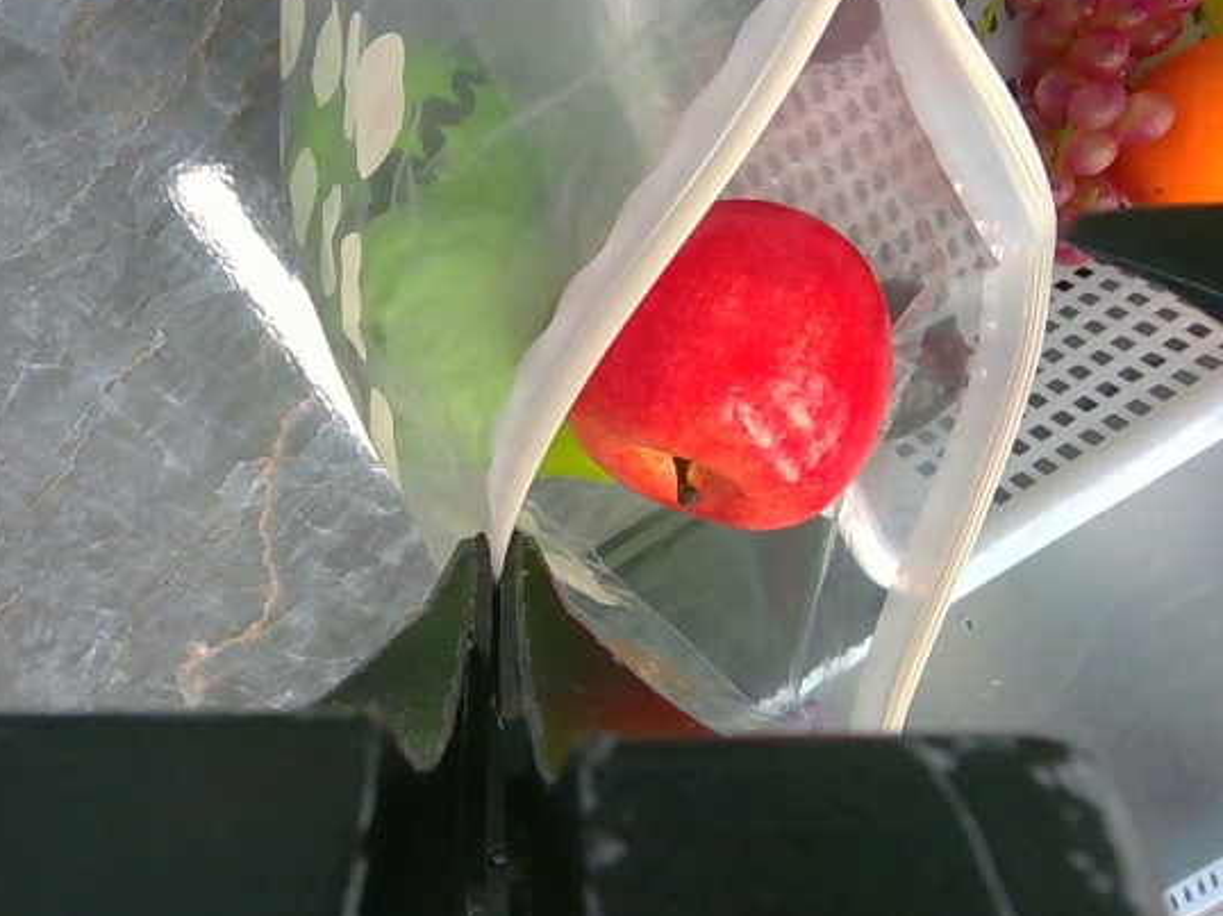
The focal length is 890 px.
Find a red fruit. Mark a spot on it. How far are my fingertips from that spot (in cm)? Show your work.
Where the fingertips would meet: at (498, 554), depth ≈ 14.9 cm
Red fruit: at (735, 403), depth ≈ 20.1 cm
Ahead = object depth − fingertip depth = 20.1 − 14.9 = 5.2 cm
Right of the fingertips ≈ 5.3 cm
Down from the fingertips ≈ -2.7 cm
Straight-line distance = √(ahead² + right² + down²) = √(5.2² + 5.3² + (-2.7)²) = 7.9 cm
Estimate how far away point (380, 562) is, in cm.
40.3
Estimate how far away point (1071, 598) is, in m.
0.49
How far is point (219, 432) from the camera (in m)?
0.37
